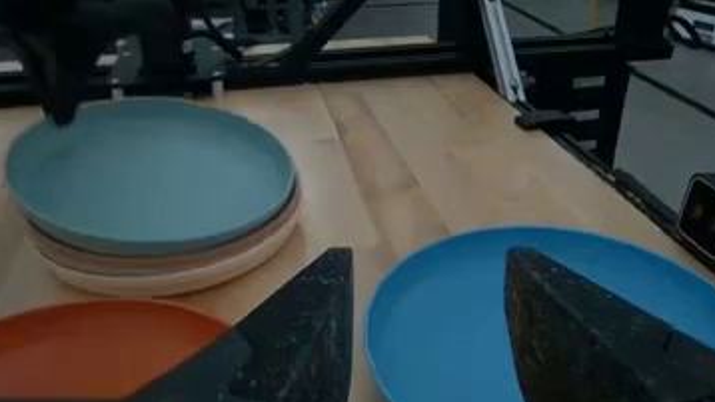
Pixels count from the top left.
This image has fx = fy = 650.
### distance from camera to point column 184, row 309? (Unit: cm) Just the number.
34.7

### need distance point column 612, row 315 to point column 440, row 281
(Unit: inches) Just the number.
12.1

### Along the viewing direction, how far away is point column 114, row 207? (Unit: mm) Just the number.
432

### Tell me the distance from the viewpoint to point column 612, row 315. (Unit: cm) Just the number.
7.9

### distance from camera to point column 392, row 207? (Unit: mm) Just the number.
498

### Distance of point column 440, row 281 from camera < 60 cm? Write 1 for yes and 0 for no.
1

